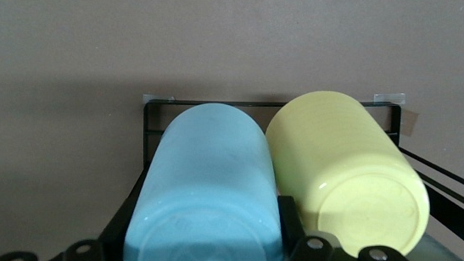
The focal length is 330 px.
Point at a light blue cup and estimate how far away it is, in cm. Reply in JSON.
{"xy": [204, 227], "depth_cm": 10.7}
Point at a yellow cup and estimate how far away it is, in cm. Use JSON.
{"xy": [355, 189], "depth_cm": 14.1}
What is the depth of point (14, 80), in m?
0.278
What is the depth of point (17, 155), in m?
0.287
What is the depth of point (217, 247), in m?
0.109
